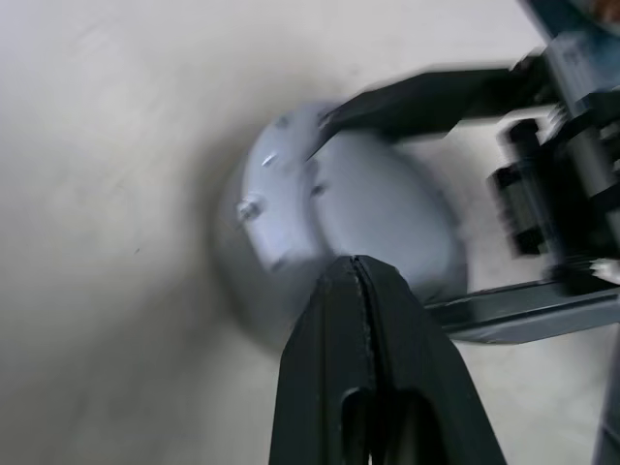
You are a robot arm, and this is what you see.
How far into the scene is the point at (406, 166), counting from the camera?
148 mm
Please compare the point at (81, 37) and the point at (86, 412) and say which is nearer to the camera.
the point at (86, 412)
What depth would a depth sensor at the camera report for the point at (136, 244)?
109 mm
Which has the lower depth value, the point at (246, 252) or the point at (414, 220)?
the point at (246, 252)
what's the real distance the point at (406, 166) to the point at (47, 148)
118 mm
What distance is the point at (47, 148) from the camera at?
105 mm
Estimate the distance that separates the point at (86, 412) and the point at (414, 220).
109 mm
